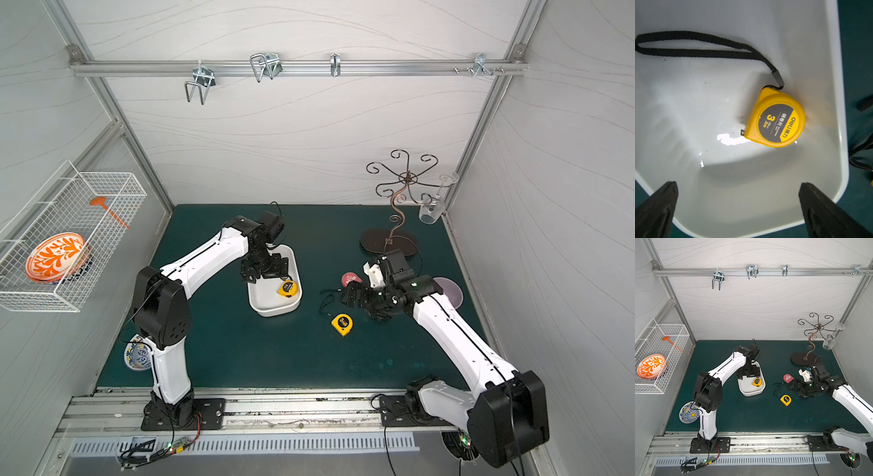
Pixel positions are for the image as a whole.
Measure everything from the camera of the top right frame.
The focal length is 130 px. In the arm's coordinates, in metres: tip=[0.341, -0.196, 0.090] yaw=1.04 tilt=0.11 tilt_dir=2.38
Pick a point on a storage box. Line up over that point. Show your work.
Storage box: at (839, 82)
Spot straight below the gripper: (737, 135)
Gap right in the image ≈ 0.064 m
Gap up in the image ≈ 0.069 m
Image right, in the arm's axes = (cos(yaw), sin(yaw)) = (cos(1.04), sin(1.04)) = (0.506, 0.862)
Image up, in the arm's axes = (-sin(yaw), cos(yaw)) = (-0.862, 0.506)
Move = gap right × image right + gap up × image up = 0.064 × (0.506, 0.862) + 0.069 × (-0.862, 0.506) = (-0.027, 0.090) m
New position = tip + move = (0.341, -0.196) + (-0.027, 0.090) = (0.314, -0.106) m
Length of the move = √((-0.027)² + 0.090²) = 0.094 m
Lined up before the move (within 0.02 m)? 0.094 ≥ 0.02, so no
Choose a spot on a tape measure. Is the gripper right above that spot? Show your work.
Tape measure: at (776, 118)
Spot straight below the gripper: (737, 135)
Gap right in the image ≈ 0.038 m
Gap up in the image ≈ 0.032 m
Image right, in the arm's axes = (cos(yaw), sin(yaw)) = (cos(1.04), sin(1.04)) = (0.506, 0.862)
Image up, in the arm's axes = (-sin(yaw), cos(yaw)) = (-0.862, 0.506)
Move = gap right × image right + gap up × image up = 0.038 × (0.506, 0.862) + 0.032 × (-0.862, 0.506) = (-0.008, 0.049) m
New position = tip + move = (0.341, -0.196) + (-0.008, 0.049) = (0.333, -0.147) m
Length of the move = √((-0.008)² + 0.049²) = 0.050 m
Lined up (within 0.02 m)? 0.050 ≥ 0.02, so no
